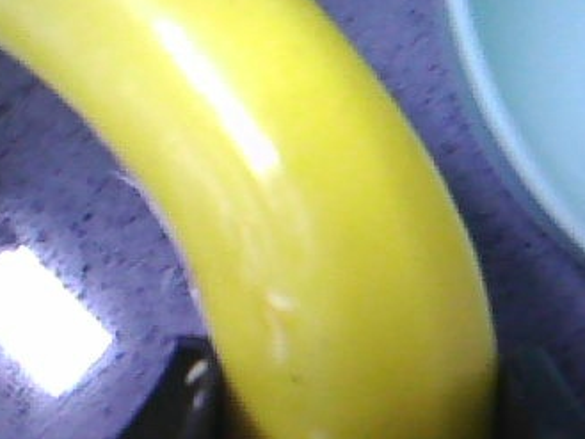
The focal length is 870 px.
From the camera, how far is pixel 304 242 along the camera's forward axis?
0.089 metres

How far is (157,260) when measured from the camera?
0.858 ft

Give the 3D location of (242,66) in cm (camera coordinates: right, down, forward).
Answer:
(-0.5, -1.6, 9.0)

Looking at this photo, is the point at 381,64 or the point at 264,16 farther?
the point at 381,64

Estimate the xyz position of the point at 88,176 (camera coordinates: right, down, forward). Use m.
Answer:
(-0.061, -0.013, 0.263)

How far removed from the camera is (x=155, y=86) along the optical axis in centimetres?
9.1

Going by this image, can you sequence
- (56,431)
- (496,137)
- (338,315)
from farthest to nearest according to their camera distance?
(56,431), (496,137), (338,315)

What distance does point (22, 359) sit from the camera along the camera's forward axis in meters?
0.257

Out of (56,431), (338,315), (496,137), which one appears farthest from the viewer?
(56,431)

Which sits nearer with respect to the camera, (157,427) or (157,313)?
(157,427)

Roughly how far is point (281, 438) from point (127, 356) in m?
0.173

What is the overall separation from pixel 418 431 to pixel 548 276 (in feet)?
0.624

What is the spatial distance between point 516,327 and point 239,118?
19.8 cm

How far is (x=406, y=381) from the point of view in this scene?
0.091 meters

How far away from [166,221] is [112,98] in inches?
0.61

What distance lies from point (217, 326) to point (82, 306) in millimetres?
169

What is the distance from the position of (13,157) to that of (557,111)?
0.162 metres

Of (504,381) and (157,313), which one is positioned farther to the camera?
(157,313)

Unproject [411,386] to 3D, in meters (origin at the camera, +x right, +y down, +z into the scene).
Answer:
(0.012, 0.017, 0.091)

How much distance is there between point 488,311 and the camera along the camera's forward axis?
102mm

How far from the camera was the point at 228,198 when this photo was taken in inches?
3.57

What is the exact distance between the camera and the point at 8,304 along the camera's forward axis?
0.258 meters

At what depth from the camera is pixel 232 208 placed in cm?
9.1
